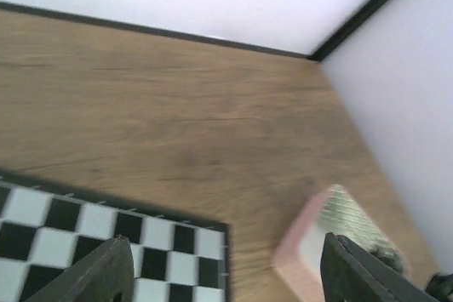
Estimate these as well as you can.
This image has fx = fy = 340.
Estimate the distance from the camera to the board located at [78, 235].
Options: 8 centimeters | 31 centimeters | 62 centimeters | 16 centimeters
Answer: 31 centimeters
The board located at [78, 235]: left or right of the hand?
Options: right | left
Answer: left
